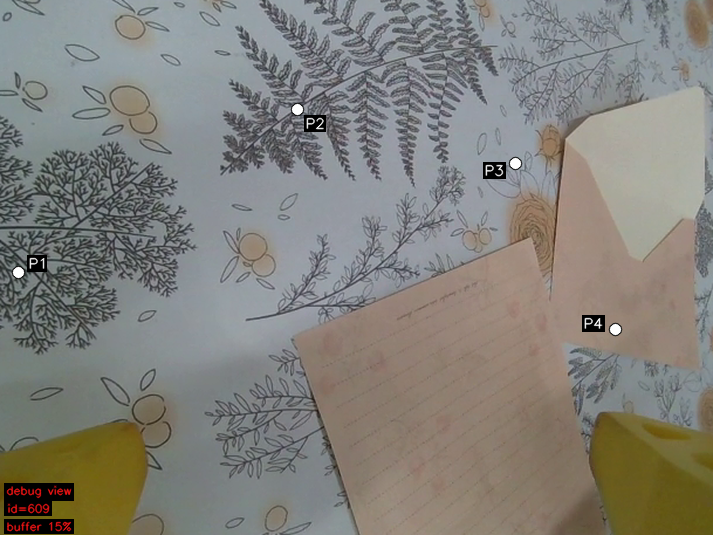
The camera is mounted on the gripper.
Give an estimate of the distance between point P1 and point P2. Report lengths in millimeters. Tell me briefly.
Approximately 106 millimetres.
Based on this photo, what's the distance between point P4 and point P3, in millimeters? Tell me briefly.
Looks like 121 millimetres.
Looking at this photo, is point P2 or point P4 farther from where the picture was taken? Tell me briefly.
Looks like point P4.
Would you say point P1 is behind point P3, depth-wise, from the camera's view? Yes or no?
no
